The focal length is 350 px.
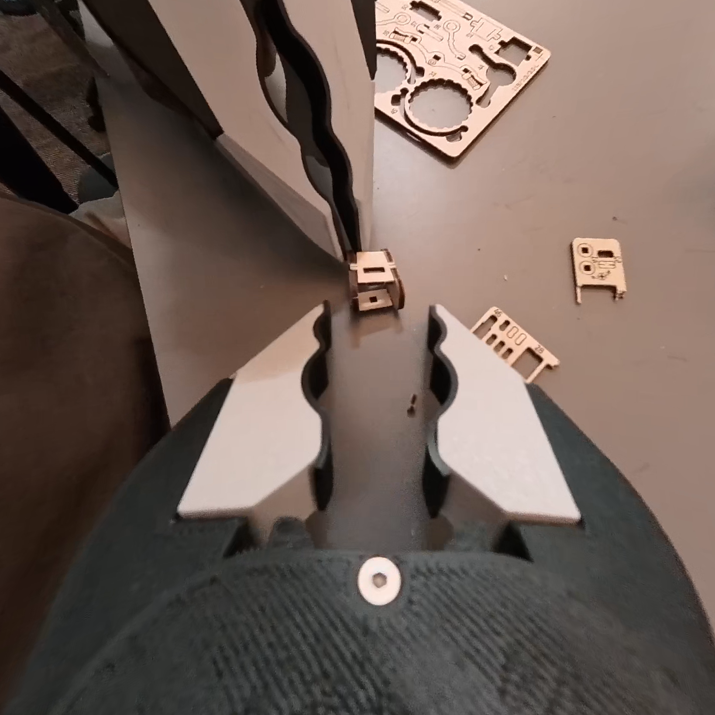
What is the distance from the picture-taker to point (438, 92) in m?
0.182

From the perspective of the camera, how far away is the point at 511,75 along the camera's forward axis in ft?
0.591

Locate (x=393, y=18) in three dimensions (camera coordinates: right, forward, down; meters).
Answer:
(0.021, 0.190, -0.197)

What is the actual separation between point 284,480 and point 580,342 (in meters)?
0.143

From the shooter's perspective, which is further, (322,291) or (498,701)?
(322,291)

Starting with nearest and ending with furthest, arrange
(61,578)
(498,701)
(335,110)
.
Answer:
1. (498,701)
2. (335,110)
3. (61,578)

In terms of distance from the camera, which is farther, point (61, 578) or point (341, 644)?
point (61, 578)

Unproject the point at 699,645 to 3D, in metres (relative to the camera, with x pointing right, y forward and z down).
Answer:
(0.046, 0.046, 0.038)

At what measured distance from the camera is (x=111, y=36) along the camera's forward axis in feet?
0.325

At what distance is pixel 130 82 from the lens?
197 millimetres

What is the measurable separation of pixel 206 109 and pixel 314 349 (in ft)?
0.273

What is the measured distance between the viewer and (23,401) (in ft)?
0.482

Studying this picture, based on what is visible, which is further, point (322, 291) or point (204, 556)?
point (322, 291)

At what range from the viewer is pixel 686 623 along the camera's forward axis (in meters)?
0.048

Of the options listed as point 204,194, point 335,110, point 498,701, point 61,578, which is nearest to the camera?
point 498,701

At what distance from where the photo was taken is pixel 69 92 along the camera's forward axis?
1117 millimetres

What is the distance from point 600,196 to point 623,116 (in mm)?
52

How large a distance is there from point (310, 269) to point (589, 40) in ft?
0.679

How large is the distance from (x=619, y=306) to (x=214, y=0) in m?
0.190

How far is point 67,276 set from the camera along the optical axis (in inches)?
6.93

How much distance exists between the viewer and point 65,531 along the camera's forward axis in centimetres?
14.7

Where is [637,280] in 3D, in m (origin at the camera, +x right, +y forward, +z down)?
(0.132, 0.154, -0.037)

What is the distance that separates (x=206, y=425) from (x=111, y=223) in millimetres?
273
